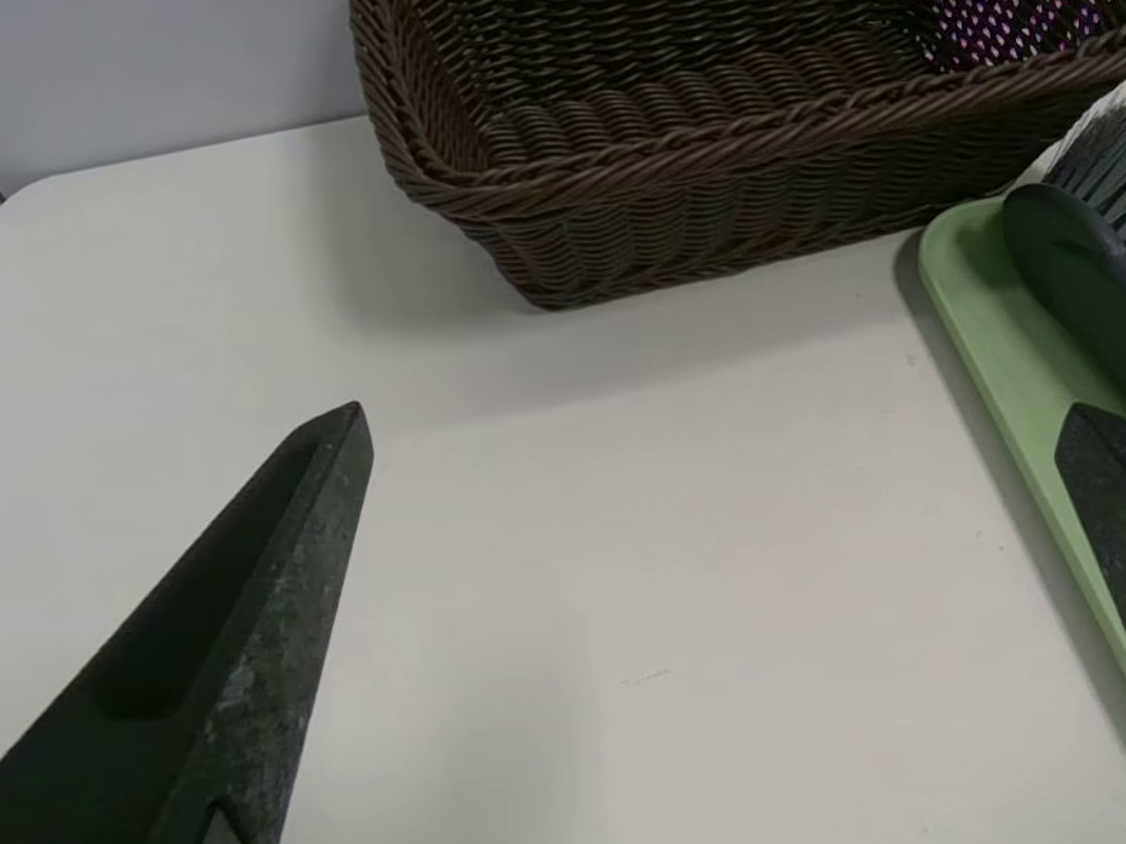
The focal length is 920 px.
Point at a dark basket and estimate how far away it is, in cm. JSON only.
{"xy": [878, 93], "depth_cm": 31.4}
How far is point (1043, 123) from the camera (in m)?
0.357
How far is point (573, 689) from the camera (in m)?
0.312
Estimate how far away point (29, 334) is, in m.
0.424
